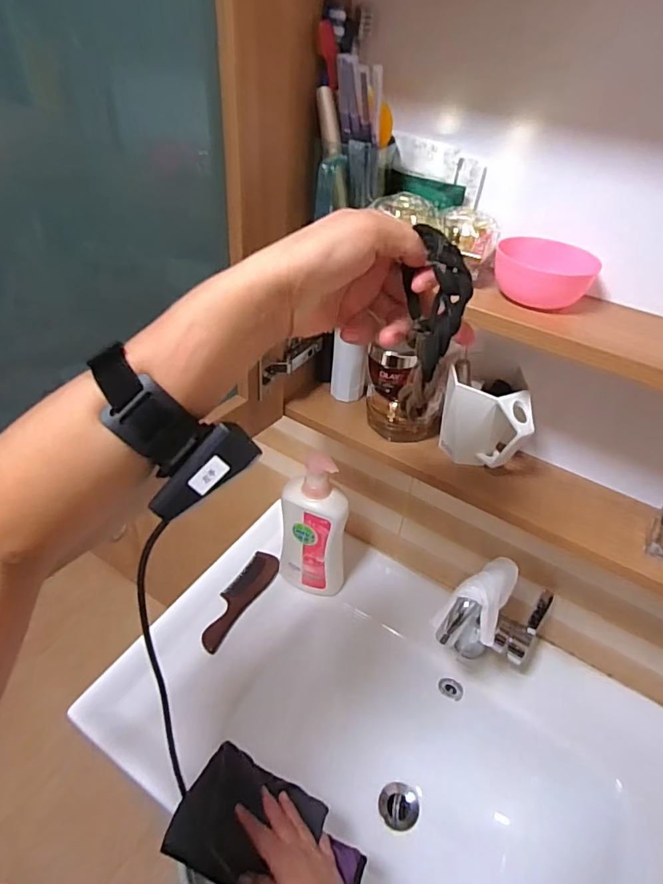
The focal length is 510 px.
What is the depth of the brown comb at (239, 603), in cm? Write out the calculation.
Edges: (273, 555), (202, 645)
Physical size ≈ 18.4 cm
Apparent size = √((273 − 202)² + (645 − 555)²) = 115 px
Depth = focal length × physical size ÷ apparent size = 510 × 18.4 ÷ 115 = 81.6 cm
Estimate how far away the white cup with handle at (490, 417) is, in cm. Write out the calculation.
Edges: (467, 360), (467, 465)
Physical size ≈ 11.5 cm
Apparent size = 465 − 360 = 105 px
Depth = focal length × physical size ÷ apparent size = 510 × 11.5 ÷ 105 = 55.9 cm
